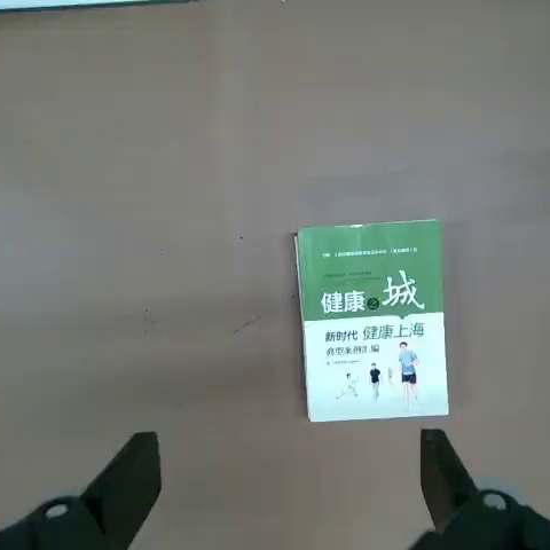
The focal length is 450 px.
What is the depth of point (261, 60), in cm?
56.5
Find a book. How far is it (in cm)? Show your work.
Location: (370, 280)
Edge pixels: (367, 224), (377, 418)
Span in pixels = √((377 − 367)² + (418 − 224)²) = 194 px
Real span ≈ 23.9 cm
Distance = focal length × real span ÷ span in pixels = 450 × 23.9 ÷ 194 = 55.4 cm
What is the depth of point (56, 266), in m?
0.572
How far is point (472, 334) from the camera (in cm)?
58.9
